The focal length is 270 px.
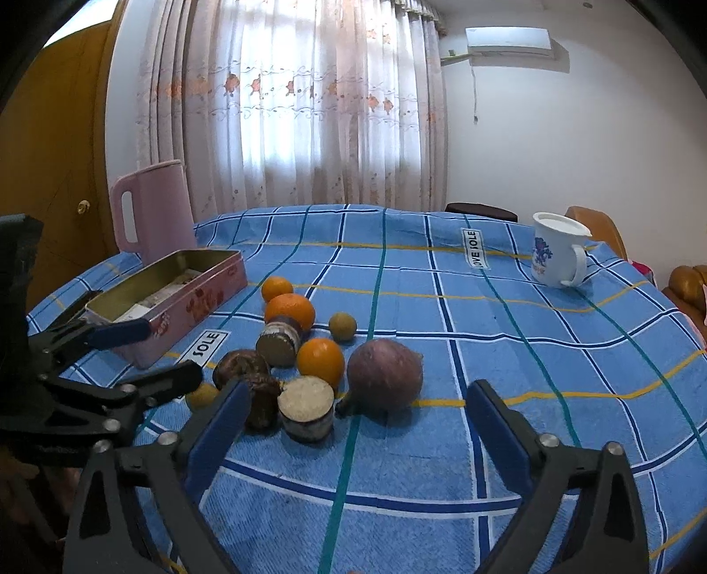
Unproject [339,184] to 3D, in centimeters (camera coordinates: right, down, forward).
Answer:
(-9.4, -68.0, 143.5)

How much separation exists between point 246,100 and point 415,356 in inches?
53.30

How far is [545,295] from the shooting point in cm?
30.8

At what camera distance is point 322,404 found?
14.6 cm

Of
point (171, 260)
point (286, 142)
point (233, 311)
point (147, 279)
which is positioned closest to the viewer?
point (233, 311)

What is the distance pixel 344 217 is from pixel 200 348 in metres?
0.35

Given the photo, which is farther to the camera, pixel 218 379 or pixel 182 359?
pixel 182 359

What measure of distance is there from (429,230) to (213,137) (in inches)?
41.93

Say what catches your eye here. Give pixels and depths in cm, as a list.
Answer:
- white mug (557, 256): 30.6 cm
- round purple fruit (383, 375): 14.8 cm

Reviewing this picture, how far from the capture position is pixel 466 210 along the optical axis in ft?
6.13

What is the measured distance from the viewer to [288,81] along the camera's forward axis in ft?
3.30

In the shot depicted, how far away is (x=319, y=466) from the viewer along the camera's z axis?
13.5cm

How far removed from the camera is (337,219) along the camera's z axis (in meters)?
0.49

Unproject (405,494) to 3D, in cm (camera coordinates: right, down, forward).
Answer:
(2.6, 10.1, 11.6)

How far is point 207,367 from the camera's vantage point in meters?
0.21

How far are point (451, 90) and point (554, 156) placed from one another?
44.80 inches

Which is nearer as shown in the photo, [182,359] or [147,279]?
[182,359]

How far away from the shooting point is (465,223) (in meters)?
0.44
